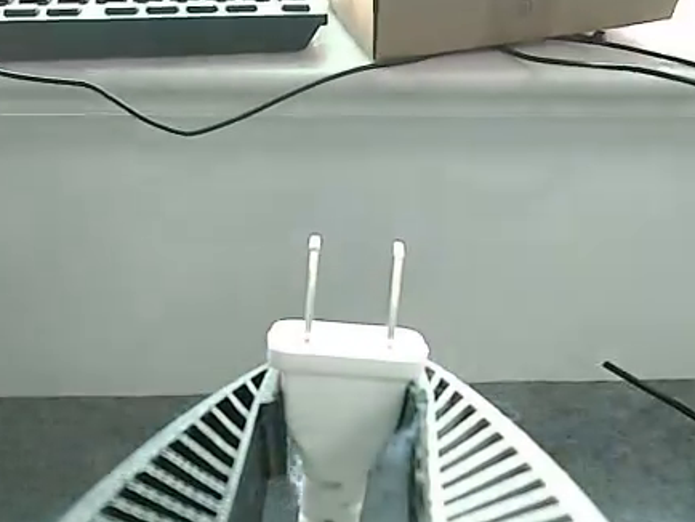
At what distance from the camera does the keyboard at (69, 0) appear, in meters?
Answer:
0.370m or so.
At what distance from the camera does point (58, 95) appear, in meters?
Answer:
0.364m or so.
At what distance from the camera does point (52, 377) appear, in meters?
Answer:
0.530m or so.
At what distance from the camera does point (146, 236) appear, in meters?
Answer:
0.458m or so.
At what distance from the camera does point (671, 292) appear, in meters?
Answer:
0.527m or so.
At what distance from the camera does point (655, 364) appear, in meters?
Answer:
0.574m or so.
